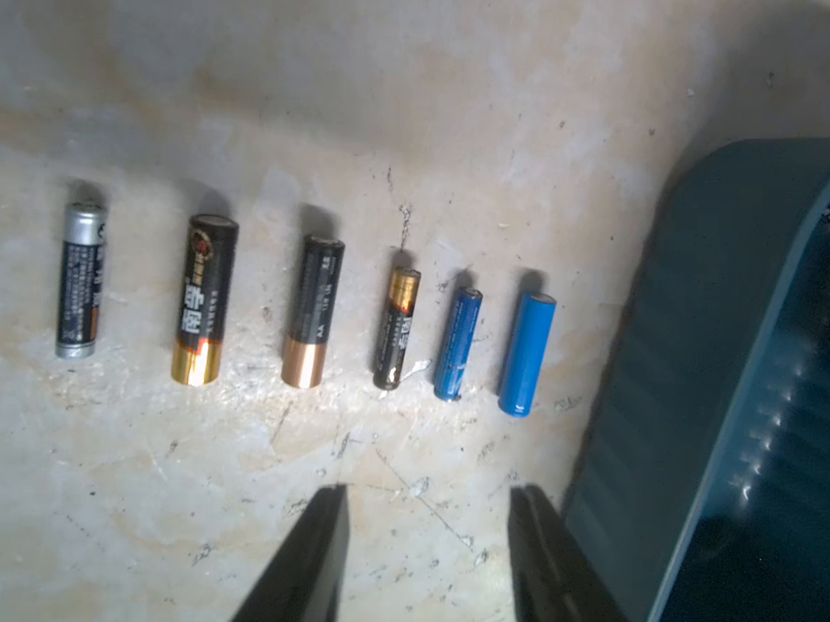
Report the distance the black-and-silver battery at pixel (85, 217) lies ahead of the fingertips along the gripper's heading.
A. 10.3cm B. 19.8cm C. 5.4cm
C
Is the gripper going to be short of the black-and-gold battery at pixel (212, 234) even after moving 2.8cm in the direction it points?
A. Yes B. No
A
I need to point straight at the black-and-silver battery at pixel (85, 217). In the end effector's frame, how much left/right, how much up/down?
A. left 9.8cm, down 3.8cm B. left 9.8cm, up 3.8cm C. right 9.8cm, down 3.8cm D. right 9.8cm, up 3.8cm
B
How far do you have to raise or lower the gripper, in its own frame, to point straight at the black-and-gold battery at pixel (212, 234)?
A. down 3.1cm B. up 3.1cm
B
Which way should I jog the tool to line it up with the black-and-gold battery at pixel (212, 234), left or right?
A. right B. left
B
